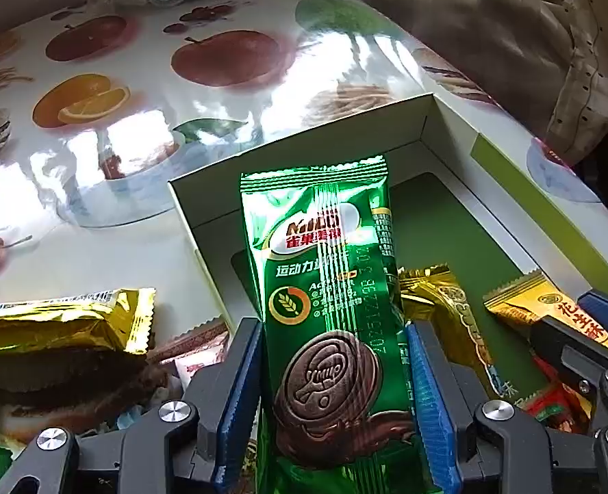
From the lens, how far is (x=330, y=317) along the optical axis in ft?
0.39

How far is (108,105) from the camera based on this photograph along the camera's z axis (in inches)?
10.12

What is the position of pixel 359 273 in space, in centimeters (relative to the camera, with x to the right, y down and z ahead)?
(1.6, 0.8, 12.3)

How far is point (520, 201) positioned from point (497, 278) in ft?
0.13

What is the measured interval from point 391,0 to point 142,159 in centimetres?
46.7

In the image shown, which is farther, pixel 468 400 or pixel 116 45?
pixel 116 45

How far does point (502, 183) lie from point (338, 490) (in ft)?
0.53

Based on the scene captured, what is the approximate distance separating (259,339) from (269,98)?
19.1cm

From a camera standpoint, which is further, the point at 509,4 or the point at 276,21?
the point at 509,4

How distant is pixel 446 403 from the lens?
80 mm

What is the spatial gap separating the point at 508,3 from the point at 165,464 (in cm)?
58.9

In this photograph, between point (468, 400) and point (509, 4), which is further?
point (509, 4)

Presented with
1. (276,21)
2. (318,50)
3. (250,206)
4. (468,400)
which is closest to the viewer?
(468,400)

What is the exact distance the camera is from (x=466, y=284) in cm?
18.4

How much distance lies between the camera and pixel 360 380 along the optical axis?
0.11 meters

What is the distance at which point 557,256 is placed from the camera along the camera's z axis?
17.6 centimetres

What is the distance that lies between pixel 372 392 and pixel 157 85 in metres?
0.25

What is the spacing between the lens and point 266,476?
10.1 centimetres

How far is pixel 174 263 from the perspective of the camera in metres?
0.19

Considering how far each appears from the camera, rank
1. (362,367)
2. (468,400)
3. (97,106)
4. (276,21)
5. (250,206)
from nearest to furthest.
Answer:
(468,400), (362,367), (250,206), (97,106), (276,21)

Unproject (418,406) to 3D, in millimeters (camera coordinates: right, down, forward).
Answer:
(29, 41, 100)

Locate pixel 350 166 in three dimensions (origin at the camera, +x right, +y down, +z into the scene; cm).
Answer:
(1.6, -2.8, 14.5)

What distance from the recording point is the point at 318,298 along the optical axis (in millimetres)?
121
